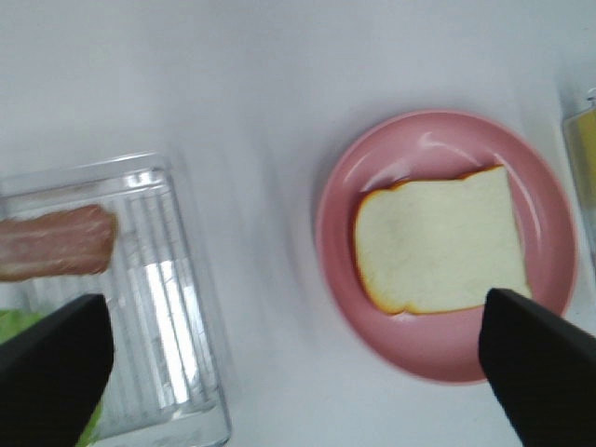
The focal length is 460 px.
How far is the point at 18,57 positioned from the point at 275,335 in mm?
277

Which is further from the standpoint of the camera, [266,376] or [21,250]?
[266,376]

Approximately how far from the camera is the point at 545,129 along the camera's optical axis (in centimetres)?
40.0

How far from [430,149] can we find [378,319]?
14.2 cm

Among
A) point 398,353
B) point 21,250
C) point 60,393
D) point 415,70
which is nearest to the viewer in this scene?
point 60,393

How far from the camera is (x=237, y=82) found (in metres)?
0.359

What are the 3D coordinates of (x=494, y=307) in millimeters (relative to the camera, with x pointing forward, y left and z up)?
(115, -49, -26)

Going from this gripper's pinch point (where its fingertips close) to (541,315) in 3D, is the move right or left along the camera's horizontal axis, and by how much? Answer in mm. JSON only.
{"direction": "right", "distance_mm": 54}

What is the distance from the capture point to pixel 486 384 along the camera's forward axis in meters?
0.379

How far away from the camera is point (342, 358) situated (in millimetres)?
361

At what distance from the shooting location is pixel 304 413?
354 millimetres

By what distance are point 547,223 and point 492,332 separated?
304 millimetres

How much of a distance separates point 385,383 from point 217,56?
287 mm

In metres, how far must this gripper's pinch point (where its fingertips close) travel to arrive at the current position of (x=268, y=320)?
0.241

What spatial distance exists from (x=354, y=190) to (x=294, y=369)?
0.145 metres

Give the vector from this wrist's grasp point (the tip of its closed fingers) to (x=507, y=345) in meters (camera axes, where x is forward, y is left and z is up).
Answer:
(-0.012, -0.050, -0.001)

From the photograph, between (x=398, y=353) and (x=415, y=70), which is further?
(x=415, y=70)

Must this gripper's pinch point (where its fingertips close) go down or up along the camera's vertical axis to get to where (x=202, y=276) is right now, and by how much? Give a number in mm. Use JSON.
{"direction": "down", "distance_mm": 23}

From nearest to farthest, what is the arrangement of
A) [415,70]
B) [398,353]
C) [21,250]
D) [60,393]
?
1. [60,393]
2. [21,250]
3. [398,353]
4. [415,70]

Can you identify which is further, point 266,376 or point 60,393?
point 266,376

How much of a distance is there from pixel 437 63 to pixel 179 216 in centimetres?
24.5

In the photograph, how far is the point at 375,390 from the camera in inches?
14.31

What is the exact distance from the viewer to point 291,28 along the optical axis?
14.48 inches

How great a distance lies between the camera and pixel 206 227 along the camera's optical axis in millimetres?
349

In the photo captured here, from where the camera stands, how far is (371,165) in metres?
0.362

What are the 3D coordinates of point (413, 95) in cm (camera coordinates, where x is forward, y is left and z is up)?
(38.2, -9.7, 8.9)

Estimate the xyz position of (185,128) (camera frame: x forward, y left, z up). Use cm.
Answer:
(35.0, 8.4, 5.7)
